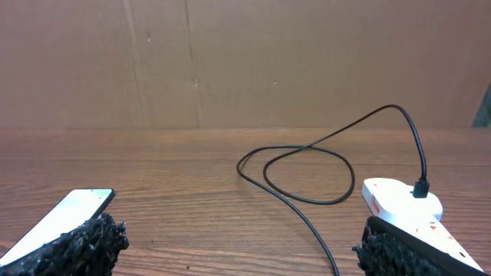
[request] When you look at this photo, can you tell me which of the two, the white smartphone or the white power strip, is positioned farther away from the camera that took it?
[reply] The white smartphone is the more distant one.
